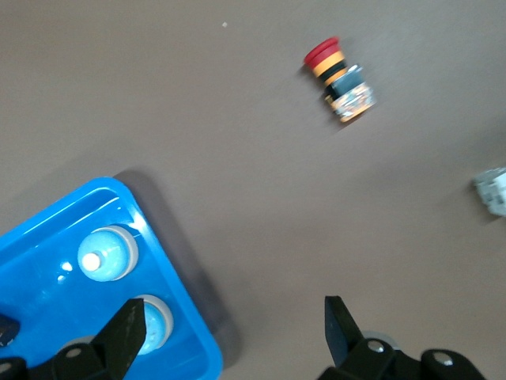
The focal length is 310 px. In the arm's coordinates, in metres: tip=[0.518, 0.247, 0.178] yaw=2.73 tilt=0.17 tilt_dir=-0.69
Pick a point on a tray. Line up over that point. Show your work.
Tray: at (182, 293)
Where the gripper would land: (269, 232)
Error right in the image ≈ -0.092 m
Error up in the image ≈ -0.061 m
Image right, in the arm's axes = (cos(yaw), sin(yaw)) = (cos(2.73), sin(2.73)) = (-0.916, 0.400)
Image up, in the arm's axes = (-sin(yaw), cos(yaw)) = (-0.400, -0.916)
Move = error right · image right + error up · image up = -0.092 · (-0.916, 0.400) + (-0.061) · (-0.400, -0.916) = (0.109, 0.019) m
New position = tip + move = (0.518, 0.247) + (0.109, 0.019) = (0.627, 0.266) m
Distance to move = √(0.109² + 0.019²) = 0.111 m
Lined up before the move (within 0.02 m)? 0.111 ≥ 0.02, so no
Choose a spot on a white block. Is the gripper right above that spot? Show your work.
White block: at (494, 191)
Where the gripper would land: (269, 232)
Error right in the image ≈ 0.217 m
Error up in the image ≈ 0.048 m
Image right, in the arm's axes = (cos(yaw), sin(yaw)) = (cos(2.73), sin(2.73)) = (-0.916, 0.400)
Image up, in the arm's axes = (-sin(yaw), cos(yaw)) = (-0.400, -0.916)
Move = error right · image right + error up · image up = 0.217 · (-0.916, 0.400) + 0.048 · (-0.400, -0.916) = (-0.218, 0.043) m
New position = tip + move = (0.518, 0.247) + (-0.218, 0.043) = (0.300, 0.290) m
Distance to move = √((-0.218)² + 0.043²) = 0.222 m
Lined up (within 0.02 m)? 0.222 ≥ 0.02, so no
